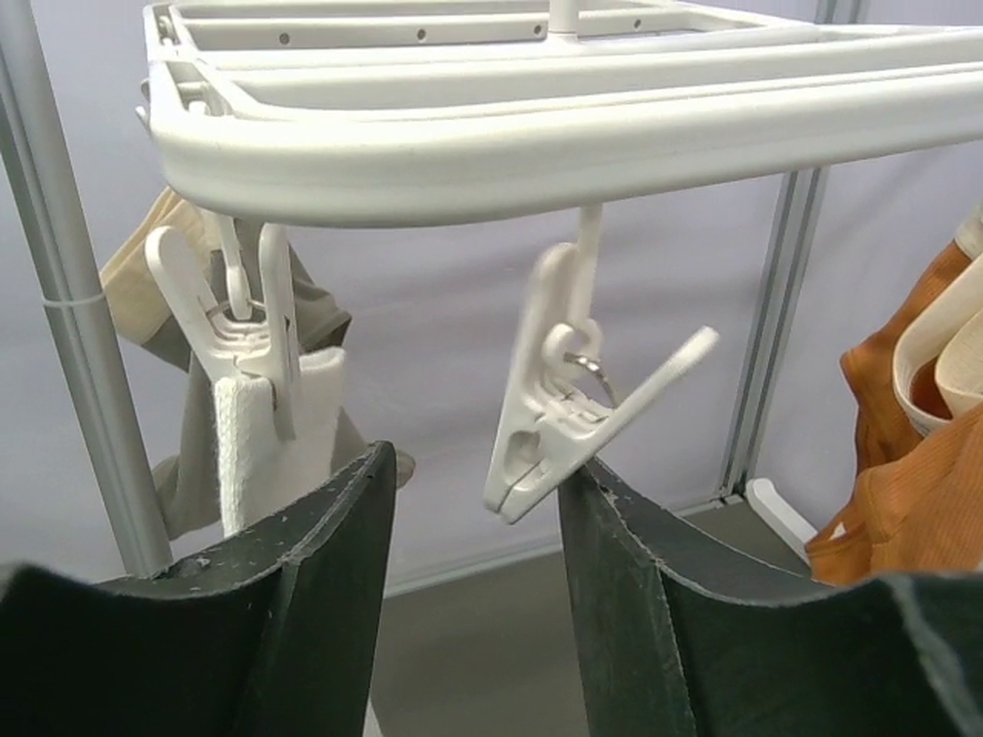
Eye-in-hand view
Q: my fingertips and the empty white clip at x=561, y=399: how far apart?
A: 1.7 inches
